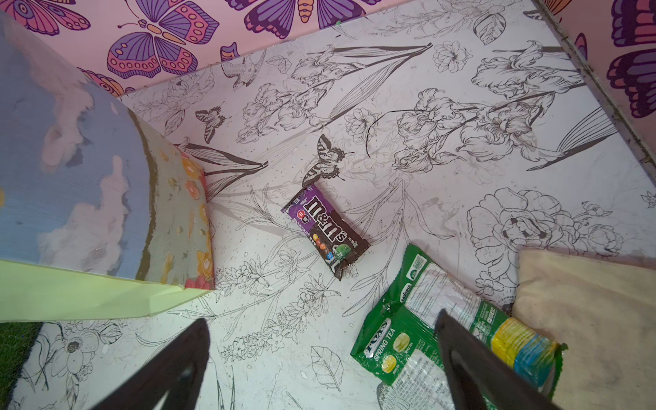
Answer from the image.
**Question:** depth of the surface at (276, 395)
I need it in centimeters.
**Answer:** 26.8 cm

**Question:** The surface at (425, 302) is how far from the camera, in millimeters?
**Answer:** 238 mm

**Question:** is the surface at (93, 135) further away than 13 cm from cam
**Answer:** yes

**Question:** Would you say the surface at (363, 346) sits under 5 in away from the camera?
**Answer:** no

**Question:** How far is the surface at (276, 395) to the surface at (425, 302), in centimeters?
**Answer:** 19.7 cm

